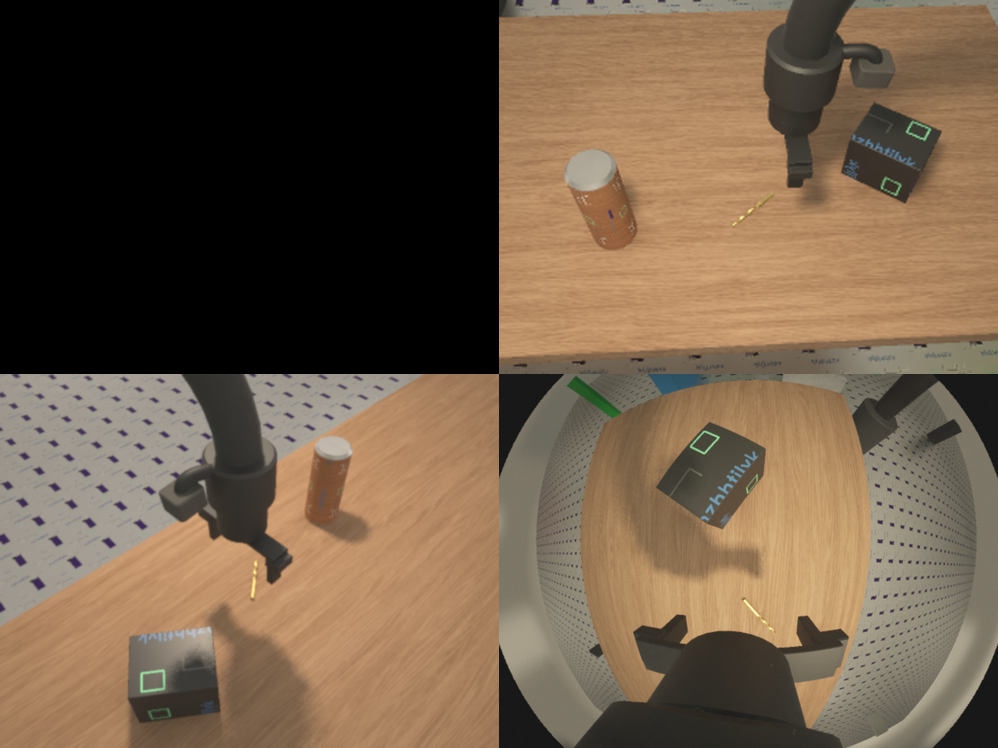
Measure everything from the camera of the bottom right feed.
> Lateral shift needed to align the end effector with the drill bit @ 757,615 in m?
0.016 metres to the right.
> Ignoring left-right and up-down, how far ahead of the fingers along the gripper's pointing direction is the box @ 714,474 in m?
0.024 metres.
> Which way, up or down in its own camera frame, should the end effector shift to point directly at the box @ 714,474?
The answer is up.
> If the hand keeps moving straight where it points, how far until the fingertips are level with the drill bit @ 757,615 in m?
The drill bit @ 757,615 is 0.093 metres ahead.
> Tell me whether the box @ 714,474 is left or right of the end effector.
Confirmed: left.
